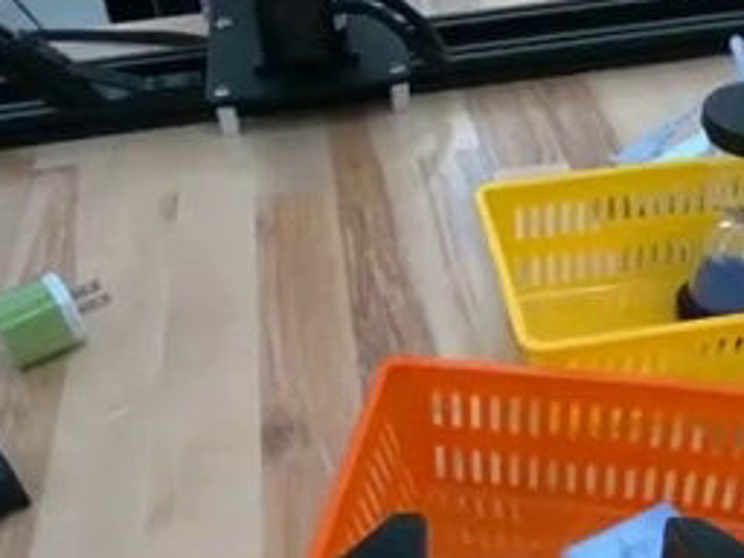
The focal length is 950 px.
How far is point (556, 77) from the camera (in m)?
0.618
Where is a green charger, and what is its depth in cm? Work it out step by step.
Pixel: (33, 312)
Edge pixels: (36, 279), (67, 351)
Apparent span = √((67 − 36)² + (351 − 279)²) = 78 px
Actual span ≈ 3.5 cm
Depth = focal length × actual span / apparent span = 950 × 3.5 / 78 = 42.6 cm
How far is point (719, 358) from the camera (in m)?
0.356
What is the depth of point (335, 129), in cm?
58.2
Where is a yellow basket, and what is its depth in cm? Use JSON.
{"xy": [594, 231], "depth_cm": 43.1}
